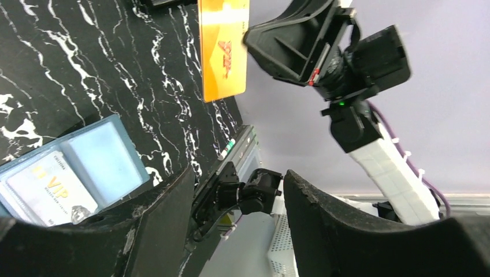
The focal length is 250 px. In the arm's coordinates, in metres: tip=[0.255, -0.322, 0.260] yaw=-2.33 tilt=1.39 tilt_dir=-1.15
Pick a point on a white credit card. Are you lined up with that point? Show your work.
White credit card: at (46, 184)
Going straight down, the gripper lands at: (25, 184)
Gap right in the image ~ 0.018 m
Gap up in the image ~ 0.002 m
Image right, in the arm's axes = (cos(yaw), sin(yaw)) = (cos(-2.33), sin(-2.33)) = (-0.688, -0.725)
Image up, in the arm's axes = (-sin(yaw), cos(yaw)) = (0.725, -0.688)
Move = gap right * image right + gap up * image up = 0.018 * (-0.688, -0.725) + 0.002 * (0.725, -0.688) = (-0.011, -0.014) m
New position = tip + move = (0.255, -0.322) + (-0.011, -0.014) = (0.244, -0.336) m
Length of the move = sqrt((-0.011)**2 + (-0.014)**2) = 0.018 m
Lined up (within 0.02 m)? 0.018 < 0.02, so yes
